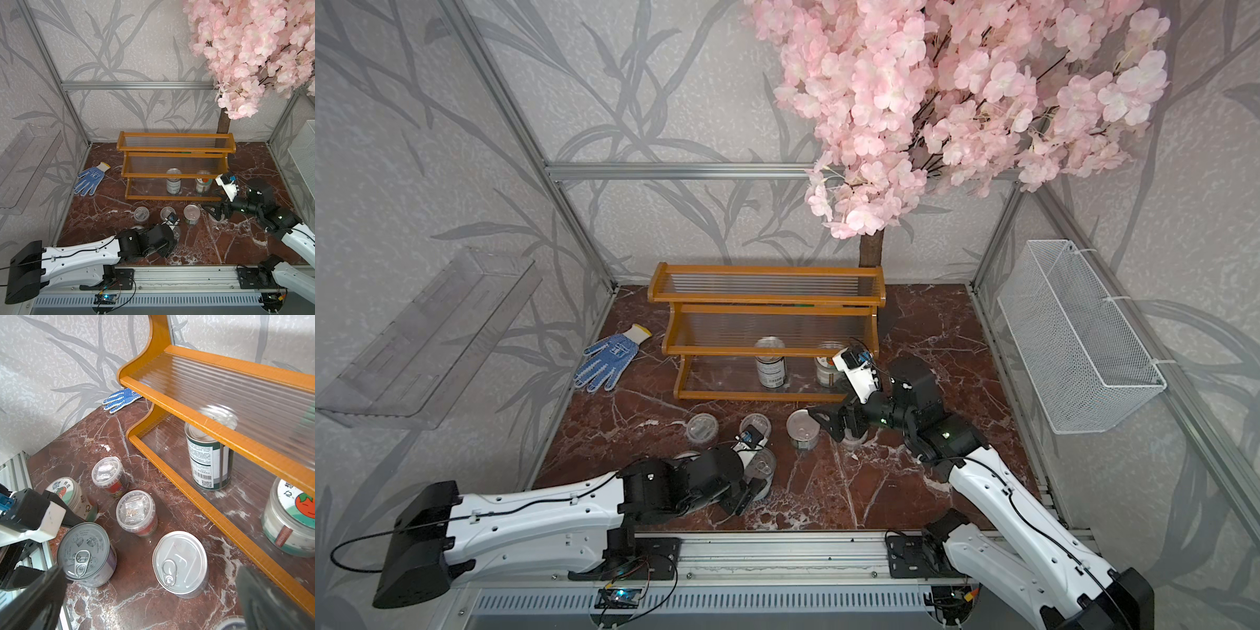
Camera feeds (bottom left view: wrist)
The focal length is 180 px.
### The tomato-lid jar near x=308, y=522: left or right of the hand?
Right.

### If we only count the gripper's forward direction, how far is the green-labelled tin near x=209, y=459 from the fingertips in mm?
About 195 mm.

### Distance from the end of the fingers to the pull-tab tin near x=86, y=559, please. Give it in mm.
About 213 mm.

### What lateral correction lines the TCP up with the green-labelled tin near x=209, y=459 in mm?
Right: 90 mm.

